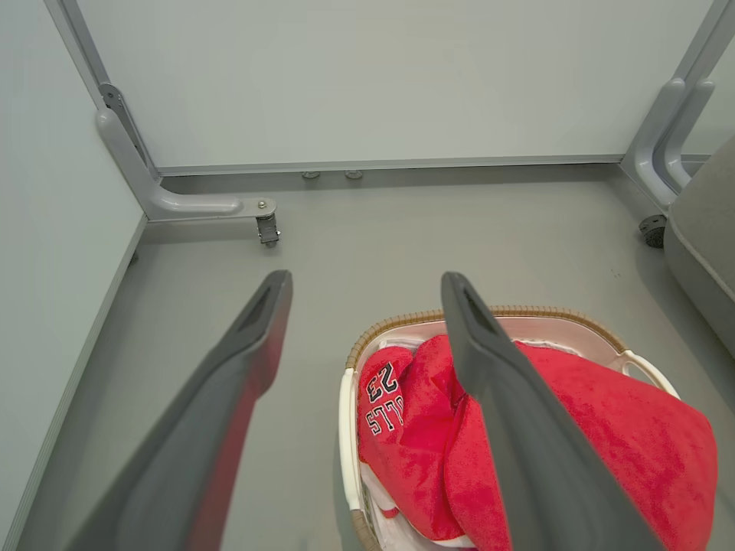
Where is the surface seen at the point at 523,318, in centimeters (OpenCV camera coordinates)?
(17.2, 4.8, 41.9)

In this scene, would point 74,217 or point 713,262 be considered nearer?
point 74,217

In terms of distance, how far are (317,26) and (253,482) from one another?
614 mm

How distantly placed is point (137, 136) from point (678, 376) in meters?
0.924

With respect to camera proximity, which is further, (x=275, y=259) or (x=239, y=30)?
(x=275, y=259)

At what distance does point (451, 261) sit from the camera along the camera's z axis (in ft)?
2.170

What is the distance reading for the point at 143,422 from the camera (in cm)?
47.1

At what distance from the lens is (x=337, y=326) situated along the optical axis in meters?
0.570

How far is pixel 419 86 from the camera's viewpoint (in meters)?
0.612

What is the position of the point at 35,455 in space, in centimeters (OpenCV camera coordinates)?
(-33.1, 18.1, 35.4)

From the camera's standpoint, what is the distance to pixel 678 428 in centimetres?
31.2

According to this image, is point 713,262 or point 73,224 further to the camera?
point 713,262

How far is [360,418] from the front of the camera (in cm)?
35.6

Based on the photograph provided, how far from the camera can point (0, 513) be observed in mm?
309

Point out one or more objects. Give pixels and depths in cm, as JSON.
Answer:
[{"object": "basket", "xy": [555, 313], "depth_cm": 41.6}]

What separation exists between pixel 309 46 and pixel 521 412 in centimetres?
61.4

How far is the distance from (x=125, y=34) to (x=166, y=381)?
0.496 metres

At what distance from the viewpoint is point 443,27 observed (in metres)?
0.547
